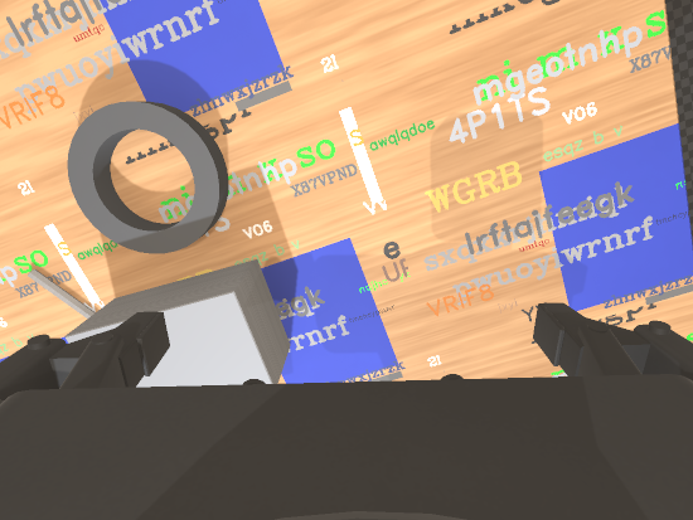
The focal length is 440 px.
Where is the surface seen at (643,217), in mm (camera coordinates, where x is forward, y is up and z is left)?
(353, 34, -240)

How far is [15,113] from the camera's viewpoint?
35.0cm

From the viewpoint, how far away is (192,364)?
1.094 feet

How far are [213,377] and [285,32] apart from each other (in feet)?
0.848

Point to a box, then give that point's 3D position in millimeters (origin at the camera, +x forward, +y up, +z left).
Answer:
(207,327), at (323, -50, 101)

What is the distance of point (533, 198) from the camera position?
1.155 ft

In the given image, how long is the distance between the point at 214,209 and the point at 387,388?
11.82 inches

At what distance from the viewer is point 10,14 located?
1.075 ft

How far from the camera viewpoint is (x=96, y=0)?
32.2 centimetres

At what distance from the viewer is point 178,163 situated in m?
0.356

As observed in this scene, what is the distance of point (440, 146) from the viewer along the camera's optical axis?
34.3 cm

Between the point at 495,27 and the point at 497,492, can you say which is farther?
the point at 495,27

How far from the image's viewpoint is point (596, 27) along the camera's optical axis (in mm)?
312

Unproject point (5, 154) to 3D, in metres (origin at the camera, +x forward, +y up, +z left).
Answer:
(0.360, 0.083, 0.270)

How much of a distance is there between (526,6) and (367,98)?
125mm

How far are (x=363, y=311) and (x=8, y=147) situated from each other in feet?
1.028
